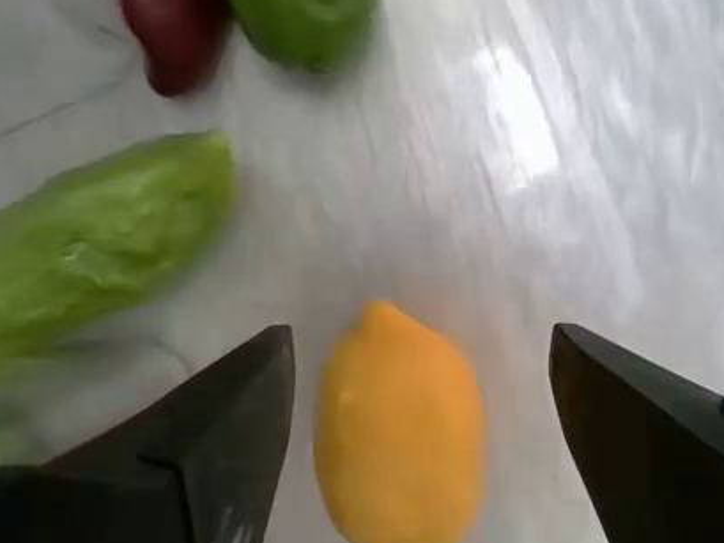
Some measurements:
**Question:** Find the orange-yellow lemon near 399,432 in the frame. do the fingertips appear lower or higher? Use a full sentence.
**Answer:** In the frame, the fingertips appear higher than the orange-yellow lemon near 399,432.

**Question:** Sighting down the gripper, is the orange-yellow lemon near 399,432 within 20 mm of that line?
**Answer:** No

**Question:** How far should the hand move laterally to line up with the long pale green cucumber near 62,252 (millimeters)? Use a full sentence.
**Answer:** Compared with the fingertips, the long pale green cucumber near 62,252 sits off to the side by 101 mm left.

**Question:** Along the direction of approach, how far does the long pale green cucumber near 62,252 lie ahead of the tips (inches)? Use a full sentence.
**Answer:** Measured along the approach axis, the fingertips are short of the long pale green cucumber near 62,252 by 2.5 in.

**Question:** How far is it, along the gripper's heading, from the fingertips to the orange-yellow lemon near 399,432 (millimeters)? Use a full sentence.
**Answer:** To be level with the orange-yellow lemon near 399,432, the gripper must still advance 27 mm.

